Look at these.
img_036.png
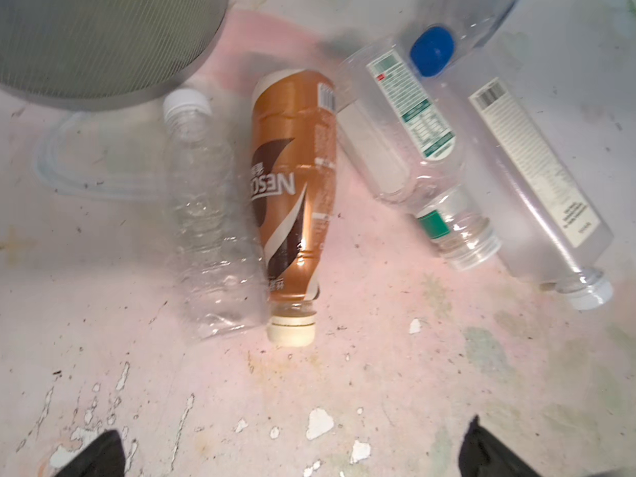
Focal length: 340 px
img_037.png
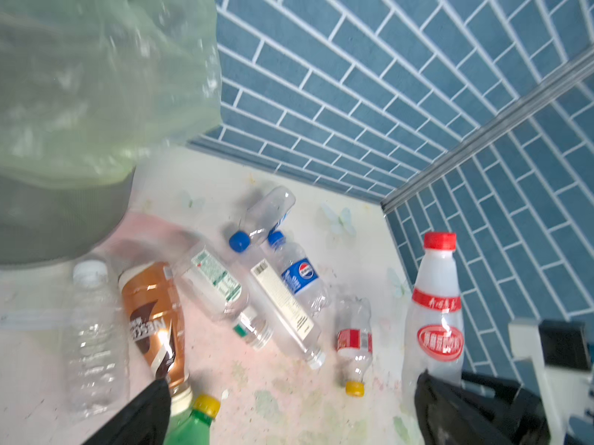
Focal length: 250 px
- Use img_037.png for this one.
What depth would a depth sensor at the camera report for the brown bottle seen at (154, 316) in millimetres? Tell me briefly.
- Somewhere near 273 mm.
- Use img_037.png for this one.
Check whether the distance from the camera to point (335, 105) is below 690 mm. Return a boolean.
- True
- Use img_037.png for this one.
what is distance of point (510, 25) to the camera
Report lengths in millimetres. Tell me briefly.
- 459 mm or so.
